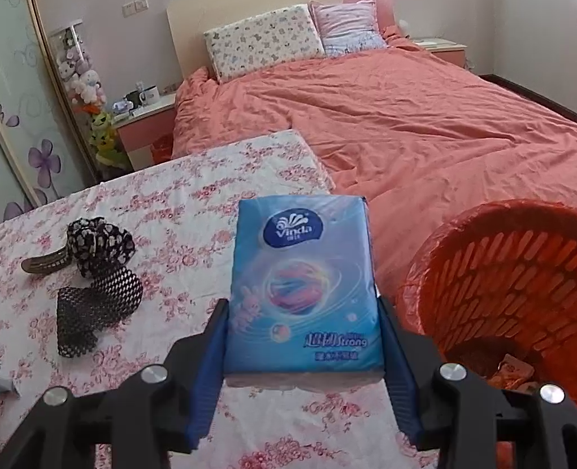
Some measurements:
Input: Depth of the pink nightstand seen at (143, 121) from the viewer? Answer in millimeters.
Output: That's 1845 millimeters.
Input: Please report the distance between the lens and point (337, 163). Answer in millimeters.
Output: It's roughly 917 millimeters from the lens.
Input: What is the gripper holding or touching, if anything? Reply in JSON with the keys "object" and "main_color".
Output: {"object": "Vinda tissue pack", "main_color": "blue"}
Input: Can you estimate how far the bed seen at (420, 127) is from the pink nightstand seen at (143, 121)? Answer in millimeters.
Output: Estimated: 1553 millimeters.
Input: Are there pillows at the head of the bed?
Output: Yes, there are.
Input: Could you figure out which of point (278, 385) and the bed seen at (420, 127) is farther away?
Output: The bed seen at (420, 127) is further away.
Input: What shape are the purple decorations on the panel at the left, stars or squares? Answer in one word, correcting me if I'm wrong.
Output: Flowers
